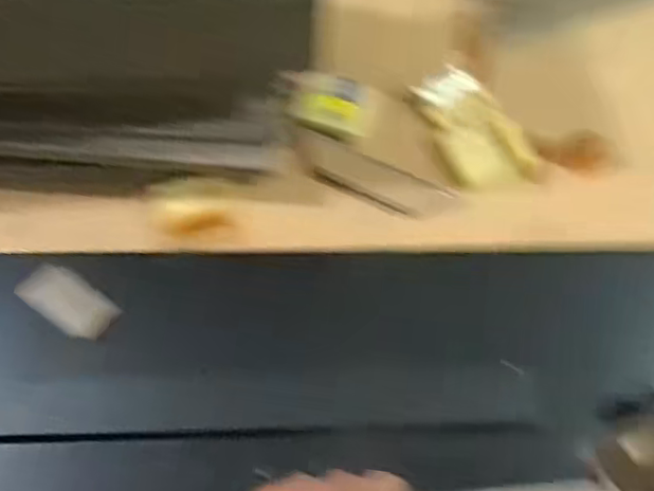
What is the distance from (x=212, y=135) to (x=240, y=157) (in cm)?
3.6

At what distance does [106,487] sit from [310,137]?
0.542 m

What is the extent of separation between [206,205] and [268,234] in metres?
0.072

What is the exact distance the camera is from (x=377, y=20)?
2.452 feet

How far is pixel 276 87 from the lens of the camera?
683 millimetres

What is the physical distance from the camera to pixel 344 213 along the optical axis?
2.345ft

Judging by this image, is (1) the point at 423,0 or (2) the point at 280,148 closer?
(2) the point at 280,148

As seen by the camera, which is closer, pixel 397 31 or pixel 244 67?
pixel 244 67

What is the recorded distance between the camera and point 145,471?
90.7 centimetres

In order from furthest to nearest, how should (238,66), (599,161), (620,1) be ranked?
1. (620,1)
2. (599,161)
3. (238,66)

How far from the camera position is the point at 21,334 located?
31.03 inches

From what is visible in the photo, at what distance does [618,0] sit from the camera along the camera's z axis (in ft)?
2.973

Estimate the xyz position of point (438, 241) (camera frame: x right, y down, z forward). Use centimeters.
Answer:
(12.0, -0.4, 71.1)

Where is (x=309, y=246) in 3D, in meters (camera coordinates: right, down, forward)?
(-0.019, 0.001, 0.717)

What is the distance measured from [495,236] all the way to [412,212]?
3.58 inches

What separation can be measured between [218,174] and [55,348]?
33.0 centimetres

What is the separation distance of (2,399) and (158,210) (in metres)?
0.312

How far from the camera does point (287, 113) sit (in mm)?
700

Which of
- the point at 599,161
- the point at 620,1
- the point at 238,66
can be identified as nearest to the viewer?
the point at 238,66

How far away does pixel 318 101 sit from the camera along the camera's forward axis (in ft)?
2.349

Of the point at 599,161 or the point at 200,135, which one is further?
the point at 599,161

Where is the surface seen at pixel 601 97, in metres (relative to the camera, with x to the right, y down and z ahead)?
(0.383, -0.206, 0.925)

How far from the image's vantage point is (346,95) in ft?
2.382
